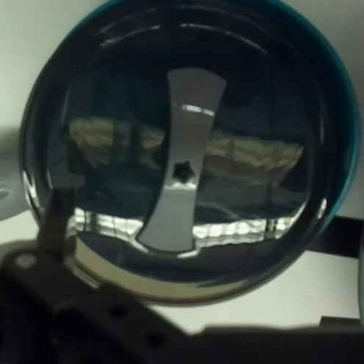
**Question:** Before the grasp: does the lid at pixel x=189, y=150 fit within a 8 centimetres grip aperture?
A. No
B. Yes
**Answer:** A.

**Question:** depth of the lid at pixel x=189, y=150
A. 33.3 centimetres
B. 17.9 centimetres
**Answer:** B.

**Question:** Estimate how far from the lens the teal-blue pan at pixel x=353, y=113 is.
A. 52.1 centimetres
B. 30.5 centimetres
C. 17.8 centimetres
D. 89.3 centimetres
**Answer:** C.

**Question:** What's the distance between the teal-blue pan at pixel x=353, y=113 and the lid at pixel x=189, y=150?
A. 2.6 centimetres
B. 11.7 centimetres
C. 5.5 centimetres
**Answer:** C.

